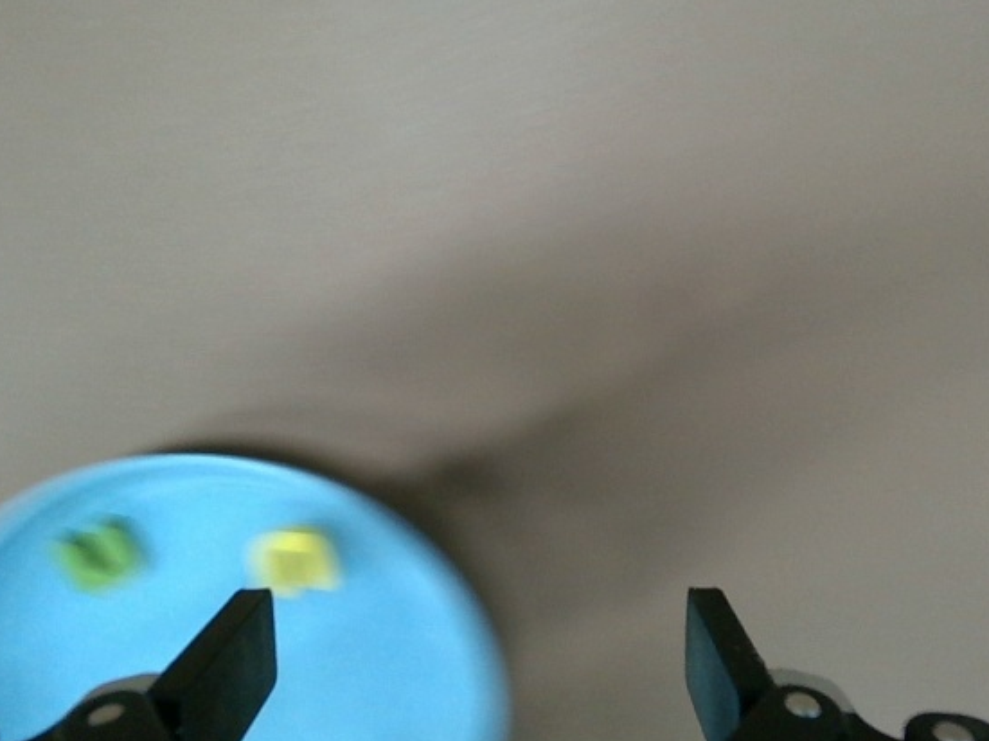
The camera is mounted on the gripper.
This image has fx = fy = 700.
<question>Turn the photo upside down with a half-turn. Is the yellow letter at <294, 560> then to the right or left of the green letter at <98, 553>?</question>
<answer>Left</answer>
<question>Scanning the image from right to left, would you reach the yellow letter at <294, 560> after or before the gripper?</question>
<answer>After</answer>
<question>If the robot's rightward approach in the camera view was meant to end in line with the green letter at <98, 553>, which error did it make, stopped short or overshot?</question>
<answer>Overshot</answer>
